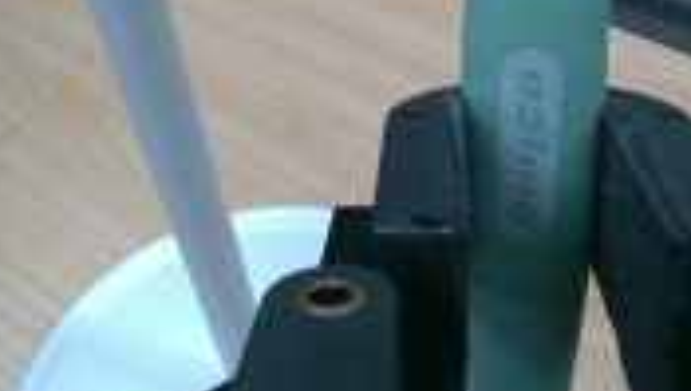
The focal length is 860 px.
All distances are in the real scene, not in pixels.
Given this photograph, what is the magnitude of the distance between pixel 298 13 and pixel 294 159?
0.135 m

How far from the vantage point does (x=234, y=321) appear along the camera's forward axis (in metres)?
0.329

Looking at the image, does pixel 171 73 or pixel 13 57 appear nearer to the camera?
pixel 171 73

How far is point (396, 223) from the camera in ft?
0.248

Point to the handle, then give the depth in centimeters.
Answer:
(531,148), 9.6 centimeters

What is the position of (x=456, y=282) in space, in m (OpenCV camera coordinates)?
(0.010, 0.008, 0.076)

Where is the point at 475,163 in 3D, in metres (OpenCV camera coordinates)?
(0.016, -0.004, 0.100)

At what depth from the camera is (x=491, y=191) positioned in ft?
0.332

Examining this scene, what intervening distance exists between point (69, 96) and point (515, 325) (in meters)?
0.467

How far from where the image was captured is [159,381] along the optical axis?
0.395m

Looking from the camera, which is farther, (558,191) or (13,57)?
(13,57)

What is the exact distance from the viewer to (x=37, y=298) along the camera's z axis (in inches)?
17.36

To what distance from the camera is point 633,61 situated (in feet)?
1.695

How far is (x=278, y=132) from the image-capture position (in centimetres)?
50.4

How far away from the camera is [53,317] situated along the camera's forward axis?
433 millimetres

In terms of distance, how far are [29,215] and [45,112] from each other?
0.079 m

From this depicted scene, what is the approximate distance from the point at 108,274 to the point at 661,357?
1.297 ft
